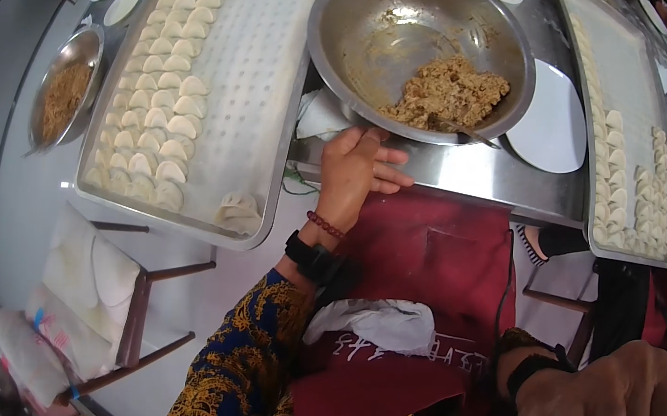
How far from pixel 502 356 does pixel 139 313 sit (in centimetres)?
74.3

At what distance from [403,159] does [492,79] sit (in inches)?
6.49

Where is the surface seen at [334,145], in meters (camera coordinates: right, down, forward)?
(0.001, -0.068, 0.307)

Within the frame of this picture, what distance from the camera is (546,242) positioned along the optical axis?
0.805 metres

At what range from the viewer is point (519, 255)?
0.851m

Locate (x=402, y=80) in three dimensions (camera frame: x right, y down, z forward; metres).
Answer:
(0.097, -0.174, 0.359)

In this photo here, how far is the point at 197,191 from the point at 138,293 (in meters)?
0.419

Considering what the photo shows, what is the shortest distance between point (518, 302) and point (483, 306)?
2.610ft

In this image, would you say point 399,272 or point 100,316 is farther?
point 100,316

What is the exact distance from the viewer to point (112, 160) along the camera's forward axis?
0.353 meters

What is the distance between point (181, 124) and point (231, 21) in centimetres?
20.7

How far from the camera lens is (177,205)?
34.0 centimetres

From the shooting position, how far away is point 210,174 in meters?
0.351

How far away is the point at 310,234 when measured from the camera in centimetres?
29.0

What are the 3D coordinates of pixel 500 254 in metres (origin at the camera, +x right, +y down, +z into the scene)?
(0.266, 0.077, 0.398)

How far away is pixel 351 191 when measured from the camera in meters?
0.287

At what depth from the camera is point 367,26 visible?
0.364m

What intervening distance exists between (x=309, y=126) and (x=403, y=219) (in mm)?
220

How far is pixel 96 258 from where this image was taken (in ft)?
1.624
